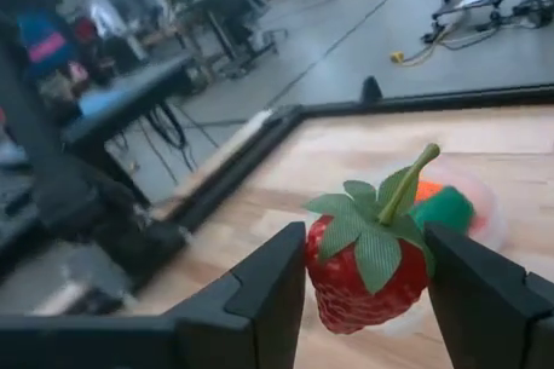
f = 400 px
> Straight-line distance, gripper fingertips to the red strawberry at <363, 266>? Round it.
The red strawberry at <363, 266> is 0.02 m away.
